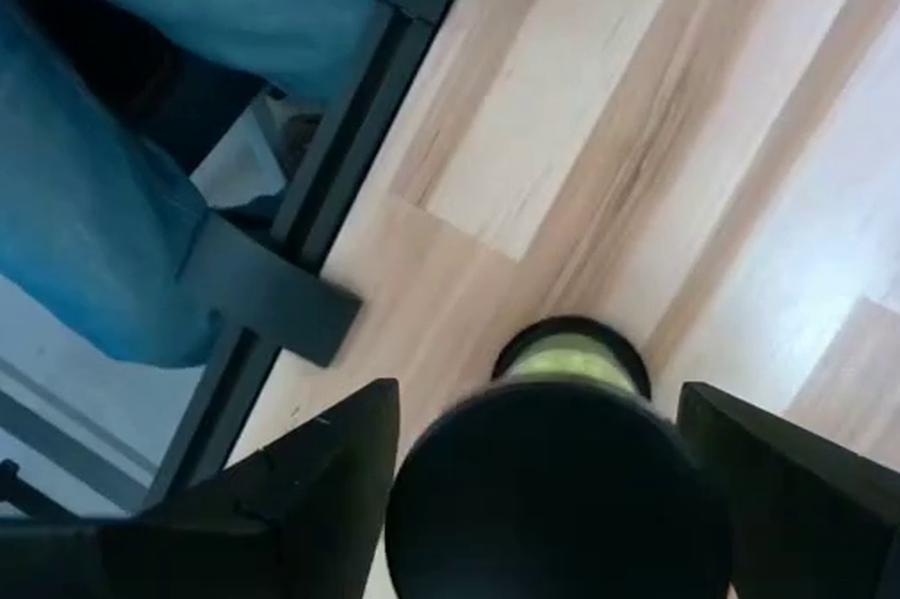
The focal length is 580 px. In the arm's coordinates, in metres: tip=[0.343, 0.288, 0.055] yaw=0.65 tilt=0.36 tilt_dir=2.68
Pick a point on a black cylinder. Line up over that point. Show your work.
Black cylinder: at (558, 516)
Spot straight below the gripper: (543, 406)
Gap right in the image ≈ 0.005 m
Gap up in the image ≈ -0.006 m
Image right, in the arm's axes = (cos(yaw), sin(yaw)) = (cos(0.65), sin(0.65)) = (0.796, 0.605)
Image up, in the arm's axes = (-sin(yaw), cos(yaw)) = (-0.605, 0.796)
Move = gap right · image right + gap up · image up = 0.005 · (0.796, 0.605) + (-0.006) · (-0.605, 0.796) = (0.008, -0.002) m
Target = tip + move = (0.343, 0.288) + (0.008, -0.002) = (0.351, 0.286) m
Distance to move = √(0.008² + (-0.002)²) = 0.008 m
Lined up to begin with (within 0.02 m)? 0.008 < 0.02, so yes
